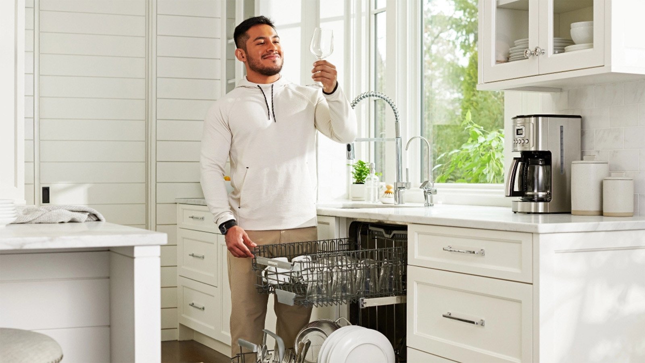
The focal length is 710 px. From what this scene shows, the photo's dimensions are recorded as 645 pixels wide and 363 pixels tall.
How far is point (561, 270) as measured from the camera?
2.12 m

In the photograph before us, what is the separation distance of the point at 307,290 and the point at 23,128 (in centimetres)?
121

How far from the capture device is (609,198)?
7.98 ft

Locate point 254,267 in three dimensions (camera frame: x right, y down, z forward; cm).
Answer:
(-25, 32, 264)

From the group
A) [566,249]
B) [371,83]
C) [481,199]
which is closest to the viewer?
[566,249]

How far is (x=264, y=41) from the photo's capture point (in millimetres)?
2953

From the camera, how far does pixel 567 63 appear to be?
7.84 feet

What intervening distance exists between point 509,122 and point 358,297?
111 cm

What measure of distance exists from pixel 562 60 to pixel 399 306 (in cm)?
139

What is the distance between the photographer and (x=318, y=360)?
8.13 feet

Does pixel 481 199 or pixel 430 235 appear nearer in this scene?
pixel 430 235

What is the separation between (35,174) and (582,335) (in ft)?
11.1

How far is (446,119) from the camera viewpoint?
362 centimetres

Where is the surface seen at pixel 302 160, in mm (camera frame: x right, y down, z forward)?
(-82, -87, 2930)

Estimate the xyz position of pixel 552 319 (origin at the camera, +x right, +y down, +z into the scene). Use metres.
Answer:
(0.68, 0.41, 2.11)

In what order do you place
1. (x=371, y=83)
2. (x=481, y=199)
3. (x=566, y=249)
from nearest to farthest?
(x=566, y=249)
(x=481, y=199)
(x=371, y=83)

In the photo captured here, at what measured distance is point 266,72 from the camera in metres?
2.97

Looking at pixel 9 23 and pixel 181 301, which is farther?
pixel 181 301

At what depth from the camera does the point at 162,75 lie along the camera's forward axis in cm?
465

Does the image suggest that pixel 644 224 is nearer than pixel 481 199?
Yes

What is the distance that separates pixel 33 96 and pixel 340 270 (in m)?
2.76

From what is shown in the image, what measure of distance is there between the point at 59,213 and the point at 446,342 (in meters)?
1.31

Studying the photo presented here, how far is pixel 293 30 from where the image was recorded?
13.9 ft
